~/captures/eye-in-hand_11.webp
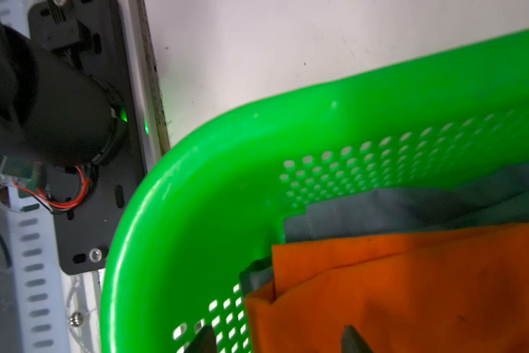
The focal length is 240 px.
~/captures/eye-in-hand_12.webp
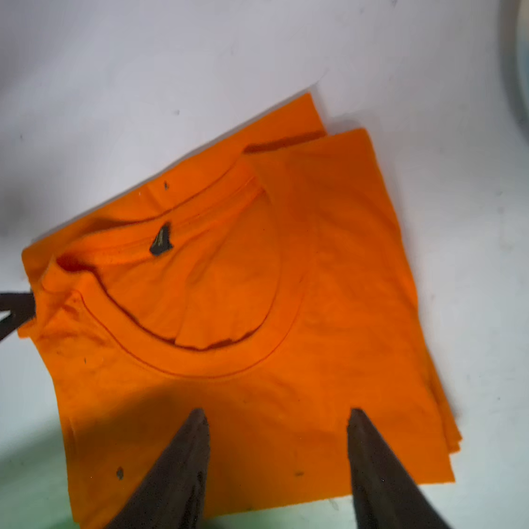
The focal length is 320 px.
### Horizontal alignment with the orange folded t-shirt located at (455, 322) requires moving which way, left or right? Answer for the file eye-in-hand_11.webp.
right

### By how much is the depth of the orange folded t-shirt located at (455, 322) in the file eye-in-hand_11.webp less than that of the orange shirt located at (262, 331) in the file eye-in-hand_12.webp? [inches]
2.8 in

